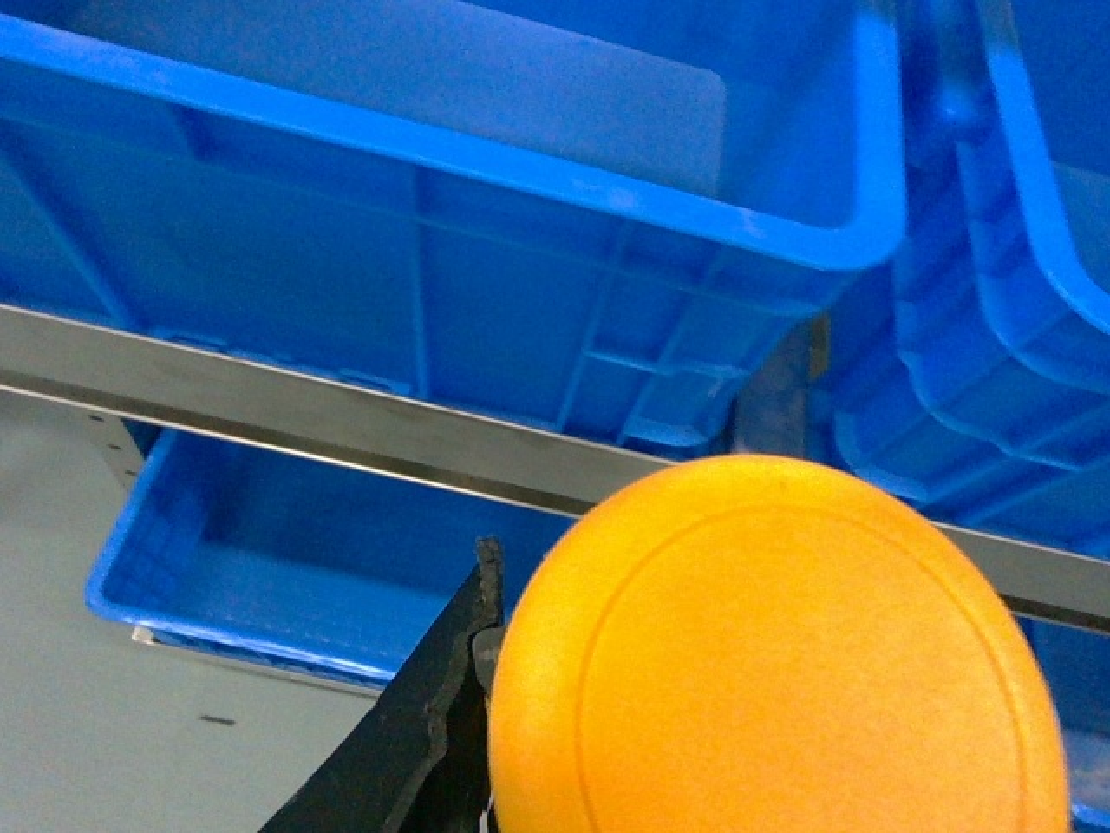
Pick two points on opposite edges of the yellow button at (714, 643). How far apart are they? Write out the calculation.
Physical span ≈ 5.1 cm
Edge pixels: (503, 643), (1027, 643)
Apparent span = 1027 − 503 = 524 px
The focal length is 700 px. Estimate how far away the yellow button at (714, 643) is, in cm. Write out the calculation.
Distance = focal length × physical span ÷ apparent span = 700 × 5.1 ÷ 524 = 6.8 cm
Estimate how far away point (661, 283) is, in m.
0.211
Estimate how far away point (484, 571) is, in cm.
8.9
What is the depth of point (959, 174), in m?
0.253
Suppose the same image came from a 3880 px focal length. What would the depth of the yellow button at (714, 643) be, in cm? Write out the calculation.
Distance = focal length × physical span ÷ apparent span = 3880 × 5.1 ÷ 524 = 37.8 cm
